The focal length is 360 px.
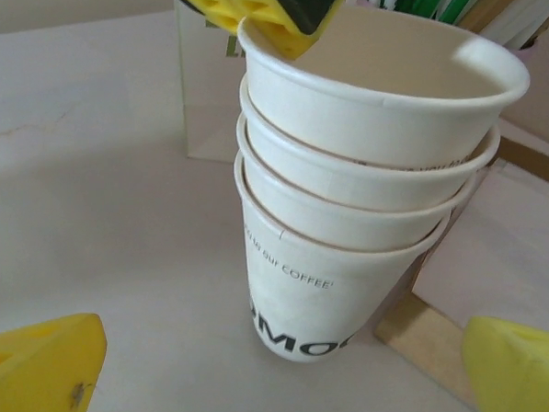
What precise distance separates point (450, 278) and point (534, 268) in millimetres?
70

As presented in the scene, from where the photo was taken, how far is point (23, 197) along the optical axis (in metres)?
0.267

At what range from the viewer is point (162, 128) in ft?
1.138

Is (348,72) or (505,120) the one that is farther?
(505,120)

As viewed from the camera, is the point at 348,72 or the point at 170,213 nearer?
the point at 348,72

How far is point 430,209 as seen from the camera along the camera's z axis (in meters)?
0.110

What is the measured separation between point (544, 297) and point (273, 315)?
0.626ft

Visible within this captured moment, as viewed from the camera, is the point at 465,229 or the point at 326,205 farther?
the point at 465,229

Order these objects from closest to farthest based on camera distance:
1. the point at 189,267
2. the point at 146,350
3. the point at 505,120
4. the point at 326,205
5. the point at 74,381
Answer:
the point at 74,381 → the point at 326,205 → the point at 146,350 → the point at 189,267 → the point at 505,120

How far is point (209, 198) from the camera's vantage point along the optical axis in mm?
293

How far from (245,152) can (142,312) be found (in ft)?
0.488

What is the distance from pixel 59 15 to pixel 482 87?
0.605 meters

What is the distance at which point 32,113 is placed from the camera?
0.335m

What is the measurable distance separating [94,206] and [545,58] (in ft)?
1.630

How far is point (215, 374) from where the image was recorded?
20.1 centimetres

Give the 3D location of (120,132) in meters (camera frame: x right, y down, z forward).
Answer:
(-0.142, -0.068, 0.334)

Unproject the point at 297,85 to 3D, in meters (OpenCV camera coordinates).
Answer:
(0.006, -0.029, 0.087)

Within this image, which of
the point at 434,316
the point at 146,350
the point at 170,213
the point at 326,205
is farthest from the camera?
the point at 170,213

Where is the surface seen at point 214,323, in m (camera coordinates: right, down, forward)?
(-0.037, 0.072, 0.222)

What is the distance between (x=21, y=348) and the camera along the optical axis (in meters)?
0.073

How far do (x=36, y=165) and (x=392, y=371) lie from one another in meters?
0.304

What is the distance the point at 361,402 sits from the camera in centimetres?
20.1

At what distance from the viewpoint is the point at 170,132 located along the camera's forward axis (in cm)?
34.3
